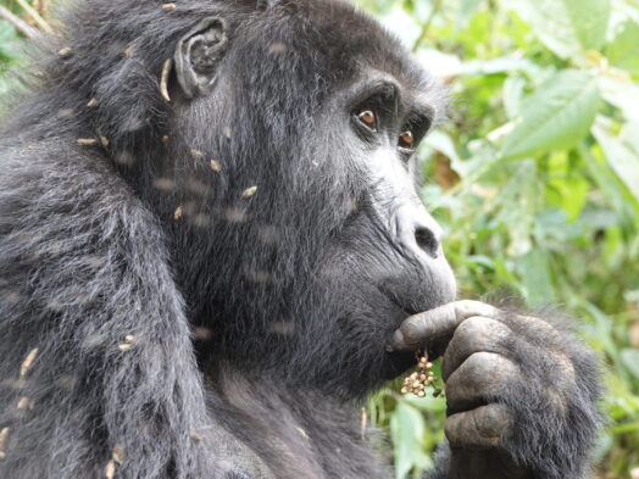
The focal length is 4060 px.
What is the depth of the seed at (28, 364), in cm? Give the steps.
Edge pixels: (35, 347), (20, 377)
Actual size ~ 2.6 cm
Size in pixels = sqrt((35 - 20)**2 + (377 - 347)**2) = 34 px
Depth = focal length * actual size / size in pixels = 4060 * 2.6 / 34 = 310.5 cm
